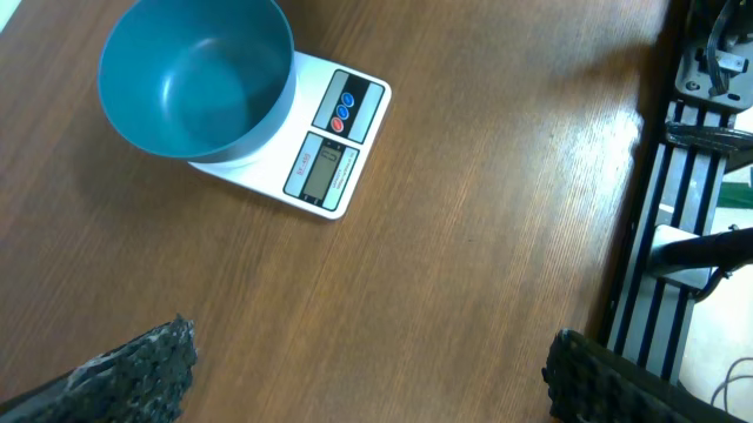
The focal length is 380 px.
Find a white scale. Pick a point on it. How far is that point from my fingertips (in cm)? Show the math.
Where the fingertips would meet: at (373, 347), depth ≈ 9.5 cm
White scale: at (304, 169), depth ≈ 37.5 cm
Ahead = object depth - fingertip depth = 37.5 - 9.5 = 28.0 cm
Right of the fingertips ≈ -7.1 cm
Down from the fingertips ≈ -7.5 cm
Straight-line distance = √(ahead² + right² + down²) = √(28.0² + (-7.1)² + (-7.5)²) = 29.8 cm
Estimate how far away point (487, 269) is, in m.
0.36
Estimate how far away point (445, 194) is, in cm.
38.1
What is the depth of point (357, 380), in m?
0.35
